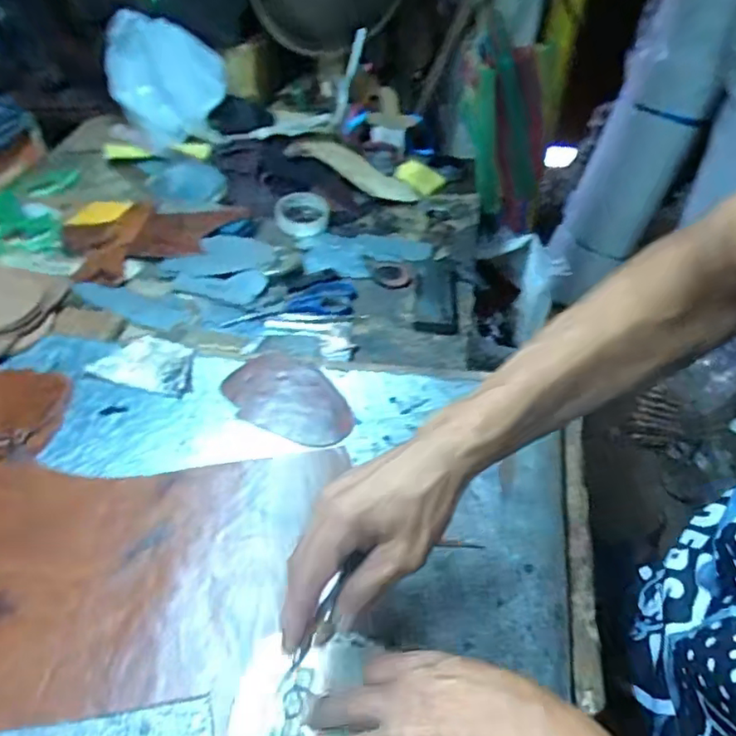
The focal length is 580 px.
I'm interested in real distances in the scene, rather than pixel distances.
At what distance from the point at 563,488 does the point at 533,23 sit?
97.3 centimetres

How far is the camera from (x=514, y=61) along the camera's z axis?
1.094m

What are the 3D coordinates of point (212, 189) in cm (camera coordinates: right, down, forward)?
(-27.0, -31.0, 101.3)

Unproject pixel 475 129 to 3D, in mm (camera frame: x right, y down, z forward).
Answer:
(222, -490, 1189)

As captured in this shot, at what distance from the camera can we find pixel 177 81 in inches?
43.03

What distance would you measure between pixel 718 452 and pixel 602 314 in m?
1.446

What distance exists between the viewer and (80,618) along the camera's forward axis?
42.6cm

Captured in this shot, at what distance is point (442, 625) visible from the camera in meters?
0.416

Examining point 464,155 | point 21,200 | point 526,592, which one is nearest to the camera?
point 526,592

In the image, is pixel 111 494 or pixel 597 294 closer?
pixel 597 294

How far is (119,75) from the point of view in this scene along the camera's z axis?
102.1cm

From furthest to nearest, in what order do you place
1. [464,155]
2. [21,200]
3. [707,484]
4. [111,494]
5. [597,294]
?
[707,484]
[464,155]
[21,200]
[111,494]
[597,294]

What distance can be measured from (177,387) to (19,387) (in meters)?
0.163

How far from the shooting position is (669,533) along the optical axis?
1.524 m

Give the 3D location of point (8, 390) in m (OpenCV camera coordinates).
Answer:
(-0.372, 0.023, 0.605)

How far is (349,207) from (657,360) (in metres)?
0.727

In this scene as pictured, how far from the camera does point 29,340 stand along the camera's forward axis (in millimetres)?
672

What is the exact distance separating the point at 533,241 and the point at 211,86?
0.700 m

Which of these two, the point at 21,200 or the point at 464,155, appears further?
the point at 464,155

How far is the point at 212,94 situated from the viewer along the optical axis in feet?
3.732

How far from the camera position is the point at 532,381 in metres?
0.364

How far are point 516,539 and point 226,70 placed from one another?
1.078m

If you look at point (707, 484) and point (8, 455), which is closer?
point (8, 455)
